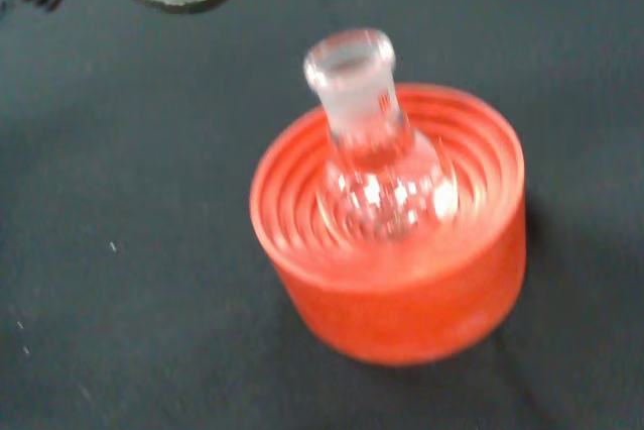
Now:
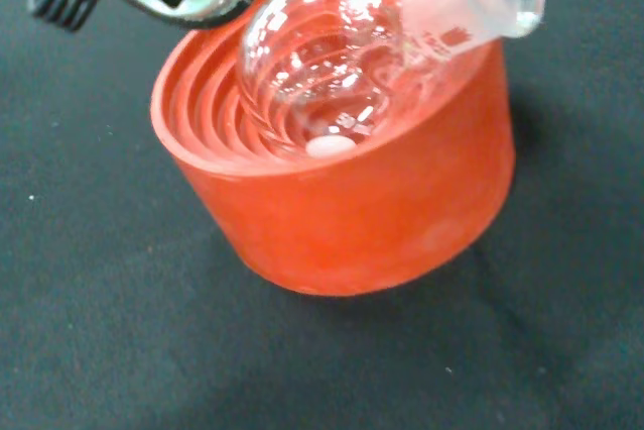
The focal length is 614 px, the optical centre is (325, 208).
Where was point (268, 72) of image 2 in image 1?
[344, 194]
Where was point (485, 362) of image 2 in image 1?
[503, 426]
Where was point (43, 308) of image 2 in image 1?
[141, 352]
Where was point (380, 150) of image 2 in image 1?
[439, 278]
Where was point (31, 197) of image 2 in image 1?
[112, 245]
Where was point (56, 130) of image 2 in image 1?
[127, 181]
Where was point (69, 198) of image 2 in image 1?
[148, 250]
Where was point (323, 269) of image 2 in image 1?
[380, 345]
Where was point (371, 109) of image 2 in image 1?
[425, 229]
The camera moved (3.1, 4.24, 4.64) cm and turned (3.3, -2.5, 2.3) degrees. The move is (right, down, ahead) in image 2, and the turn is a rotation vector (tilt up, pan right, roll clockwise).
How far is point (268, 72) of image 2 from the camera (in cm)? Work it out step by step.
Same point in image 1: (344, 194)
Lens distortion: small
Without the rotation = (344, 194) rotated by (-3.3, 2.5, -2.3) degrees = (371, 228)
Disparity in y = 228 − 72 = 156 px
Pixels from centre = 228 − 208 = 20 px
Depth = (focal length × move down − pixels from centre × move ahead) / disparity = (614 × 4.24 − 20 × 4.64) / 156 = (2603.36 − 92.8) / 156 = 2510.56 / 156 = 16.1 cm
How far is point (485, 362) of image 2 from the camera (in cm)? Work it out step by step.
Same point in image 1: (503, 426)
Lens distortion: small
Without the rotation = (503, 426) rotated by (-3.3, 2.5, -2.3) degrees = (547, 462)
Disparity in y = 462 − 362 = 100 px
Pixels from centre = 462 − 208 = 254 px
Depth = (focal length × move down − pixels from centre × move ahead) / disparity = (614 × 4.24 − 254 × 4.64) / 100 = (2603.36 − 1178.56) / 100 = 1424.8 / 100 = 14.2 cm
